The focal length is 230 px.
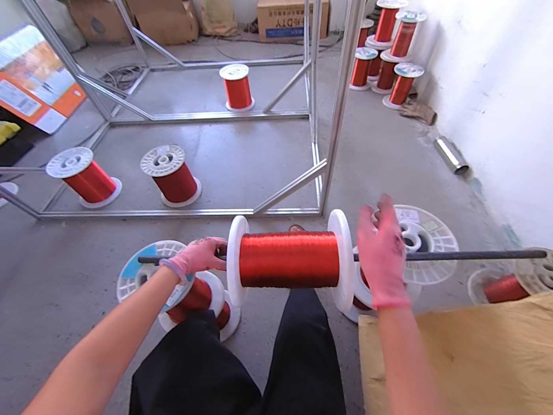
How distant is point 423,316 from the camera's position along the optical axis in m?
0.563

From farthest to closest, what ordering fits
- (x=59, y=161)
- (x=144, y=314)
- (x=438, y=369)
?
(x=59, y=161), (x=438, y=369), (x=144, y=314)

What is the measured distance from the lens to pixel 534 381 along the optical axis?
390 mm

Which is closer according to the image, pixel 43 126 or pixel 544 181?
pixel 544 181

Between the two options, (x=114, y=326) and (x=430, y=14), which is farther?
(x=430, y=14)

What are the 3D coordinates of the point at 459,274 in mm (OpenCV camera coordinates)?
(707, 260, 907)

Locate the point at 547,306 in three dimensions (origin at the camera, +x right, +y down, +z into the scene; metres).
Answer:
(0.476, 0.174, 0.412)

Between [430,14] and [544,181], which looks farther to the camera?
[430,14]

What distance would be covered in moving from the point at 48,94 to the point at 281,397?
2370 mm

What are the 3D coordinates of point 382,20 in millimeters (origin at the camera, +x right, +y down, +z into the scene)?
(708, -1252, 1568)

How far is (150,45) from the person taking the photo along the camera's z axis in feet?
6.486

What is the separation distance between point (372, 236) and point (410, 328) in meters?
0.126

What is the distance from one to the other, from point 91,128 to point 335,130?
5.625 ft

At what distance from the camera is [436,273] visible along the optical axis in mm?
493

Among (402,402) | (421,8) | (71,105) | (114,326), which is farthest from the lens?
(71,105)

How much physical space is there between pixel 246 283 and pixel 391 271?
0.955 ft

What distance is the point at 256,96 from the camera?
186.9cm

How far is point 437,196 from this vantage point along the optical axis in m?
1.192

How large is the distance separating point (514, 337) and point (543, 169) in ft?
2.535

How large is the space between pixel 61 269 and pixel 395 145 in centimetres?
186.3

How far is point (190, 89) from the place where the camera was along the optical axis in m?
1.822

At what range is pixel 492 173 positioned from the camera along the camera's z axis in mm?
1043

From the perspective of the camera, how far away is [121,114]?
5.306 ft
